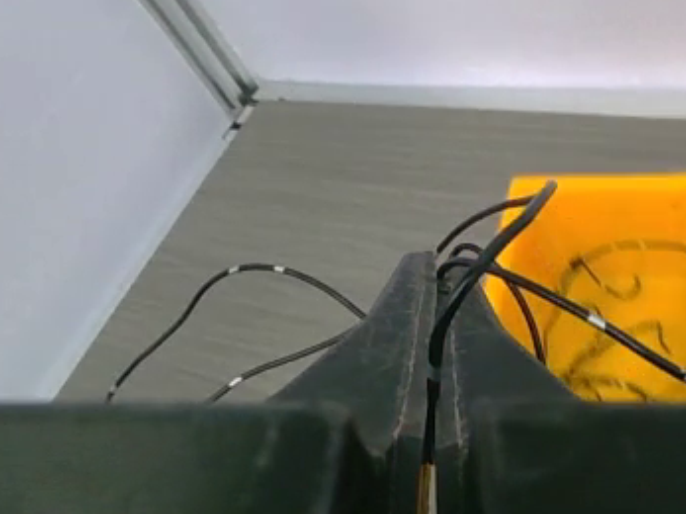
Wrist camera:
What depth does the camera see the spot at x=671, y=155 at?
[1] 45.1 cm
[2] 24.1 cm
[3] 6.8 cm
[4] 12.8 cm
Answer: 1
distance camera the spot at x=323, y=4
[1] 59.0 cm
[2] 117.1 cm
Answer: 1
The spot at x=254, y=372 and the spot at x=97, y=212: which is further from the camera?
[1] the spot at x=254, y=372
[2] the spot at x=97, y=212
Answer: 2
